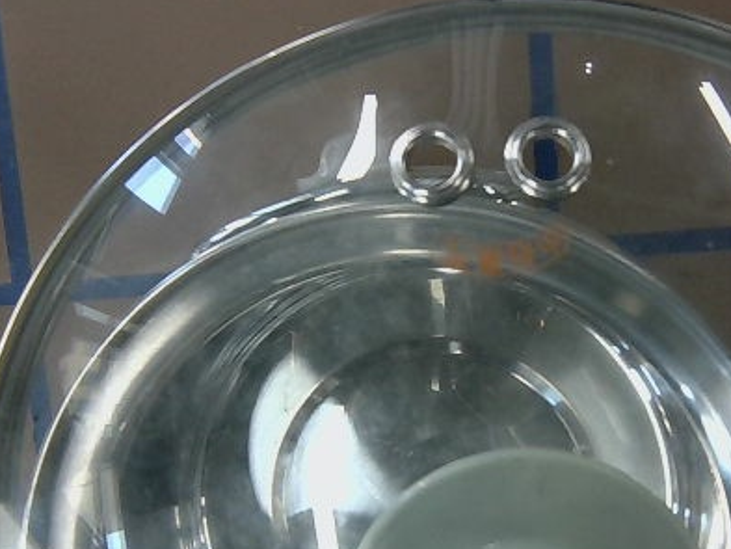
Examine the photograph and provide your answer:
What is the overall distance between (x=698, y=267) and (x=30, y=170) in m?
0.298

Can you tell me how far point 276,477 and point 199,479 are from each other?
0.097ft

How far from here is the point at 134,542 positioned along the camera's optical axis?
0.733 feet

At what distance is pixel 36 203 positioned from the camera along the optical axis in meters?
0.409

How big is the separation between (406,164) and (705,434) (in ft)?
0.384

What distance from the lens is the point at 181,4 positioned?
0.390 meters

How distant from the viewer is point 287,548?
0.266 meters

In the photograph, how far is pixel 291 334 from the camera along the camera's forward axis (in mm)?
249

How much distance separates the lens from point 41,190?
408mm

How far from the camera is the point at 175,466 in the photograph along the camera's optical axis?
232mm

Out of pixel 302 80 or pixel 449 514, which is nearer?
pixel 449 514

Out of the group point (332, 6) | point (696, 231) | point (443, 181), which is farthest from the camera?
point (332, 6)

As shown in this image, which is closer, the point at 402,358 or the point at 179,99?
the point at 402,358

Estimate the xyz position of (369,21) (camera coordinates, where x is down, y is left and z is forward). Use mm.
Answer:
(-53, -1, 184)

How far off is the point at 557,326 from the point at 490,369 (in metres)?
0.030

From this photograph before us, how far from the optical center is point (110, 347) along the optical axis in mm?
206

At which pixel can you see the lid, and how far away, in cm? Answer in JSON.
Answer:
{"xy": [423, 356], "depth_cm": 27.3}

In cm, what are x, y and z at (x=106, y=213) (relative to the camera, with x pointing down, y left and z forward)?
(-1.3, 5.4, 19.1)
